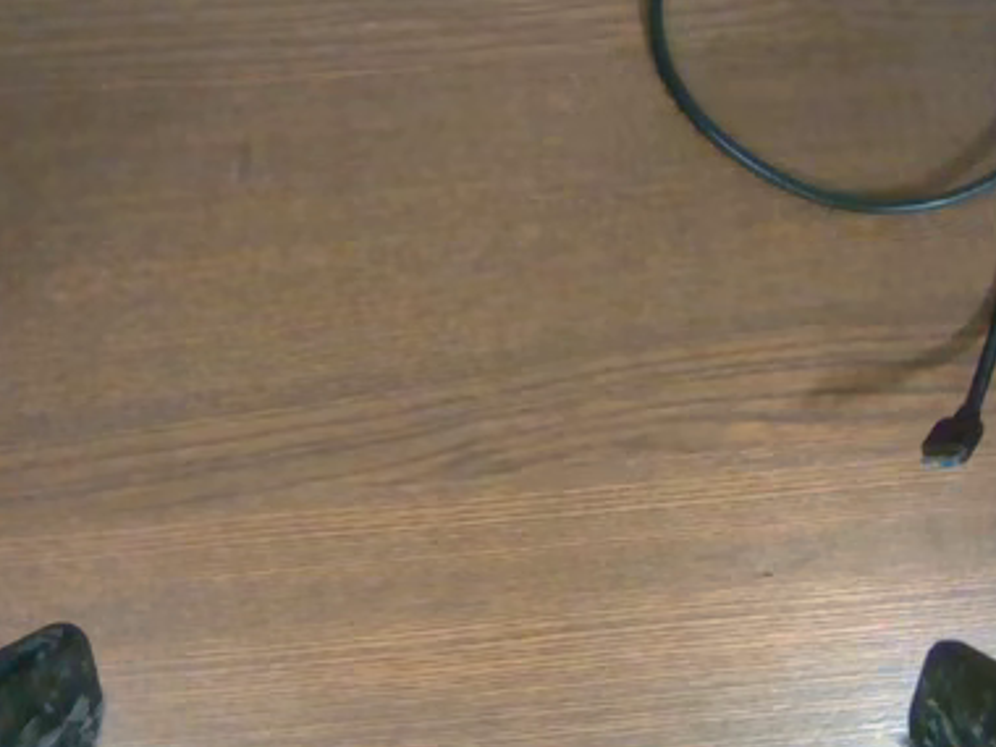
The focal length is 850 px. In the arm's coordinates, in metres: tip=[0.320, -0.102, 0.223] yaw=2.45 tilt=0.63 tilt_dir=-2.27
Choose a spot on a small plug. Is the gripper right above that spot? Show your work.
Small plug: pixel (955, 433)
Spot straight below the gripper: (516, 573)
Error right in the image ≈ 0.172 m
Error up in the image ≈ 0.056 m
Image right, in the arm's axes = (cos(yaw), sin(yaw)) = (cos(2.45), sin(2.45)) = (-0.770, 0.638)
Image up, in the arm's axes = (-sin(yaw), cos(yaw)) = (-0.638, -0.770)
Move = error right × image right + error up × image up = 0.172 × (-0.770, 0.638) + 0.056 × (-0.638, -0.770) = (-0.168, 0.067) m
New position = tip + move = (0.320, -0.102) + (-0.168, 0.067) = (0.152, -0.035) m
Distance to move = √((-0.168)² + 0.067²) = 0.181 m
Lined up (within 0.02 m)? 0.181 ≥ 0.02, so no
